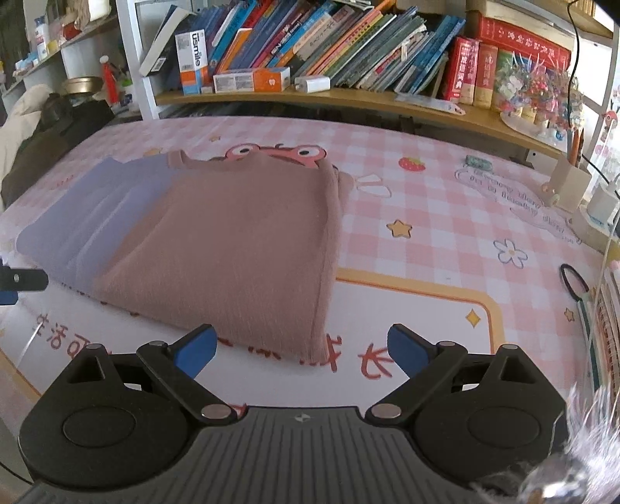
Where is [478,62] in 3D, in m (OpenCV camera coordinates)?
(0.348, -0.380, 0.384)

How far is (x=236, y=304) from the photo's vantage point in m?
0.185

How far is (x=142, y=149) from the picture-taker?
432 mm

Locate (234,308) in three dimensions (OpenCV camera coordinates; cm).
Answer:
(-4.2, 3.3, 18.3)

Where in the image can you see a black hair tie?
(573, 281)

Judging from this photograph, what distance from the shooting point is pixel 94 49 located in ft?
1.944

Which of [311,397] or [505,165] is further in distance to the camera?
[505,165]

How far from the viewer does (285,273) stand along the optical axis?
195 millimetres

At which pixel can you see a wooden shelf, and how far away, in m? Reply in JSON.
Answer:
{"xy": [348, 96], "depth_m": 0.446}

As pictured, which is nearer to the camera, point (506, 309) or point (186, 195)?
point (506, 309)

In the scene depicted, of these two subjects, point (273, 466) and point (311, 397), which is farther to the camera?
point (311, 397)

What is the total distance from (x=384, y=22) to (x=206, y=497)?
58.2 cm

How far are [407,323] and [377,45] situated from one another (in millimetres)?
475

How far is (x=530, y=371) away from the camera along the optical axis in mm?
60

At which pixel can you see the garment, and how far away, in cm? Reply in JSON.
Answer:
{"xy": [232, 248], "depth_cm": 22.0}

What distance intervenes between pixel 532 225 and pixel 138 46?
765 mm

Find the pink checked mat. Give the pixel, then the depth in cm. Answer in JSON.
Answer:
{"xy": [445, 201], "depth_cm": 29.6}

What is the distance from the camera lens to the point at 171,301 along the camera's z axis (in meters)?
0.195

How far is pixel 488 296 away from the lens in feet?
0.685

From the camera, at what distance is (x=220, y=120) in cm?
48.4

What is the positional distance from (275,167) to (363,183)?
0.334 ft
